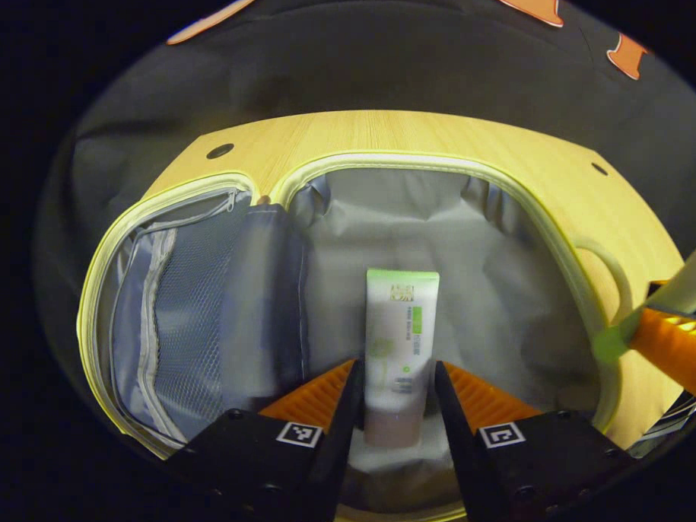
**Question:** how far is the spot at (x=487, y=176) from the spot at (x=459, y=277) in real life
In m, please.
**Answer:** 0.107 m

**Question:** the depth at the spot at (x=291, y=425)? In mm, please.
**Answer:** 67 mm

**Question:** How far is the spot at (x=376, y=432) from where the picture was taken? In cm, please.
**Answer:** 11.1 cm

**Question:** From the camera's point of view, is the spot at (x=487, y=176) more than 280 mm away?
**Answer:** No

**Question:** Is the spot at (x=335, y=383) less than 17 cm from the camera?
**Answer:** Yes

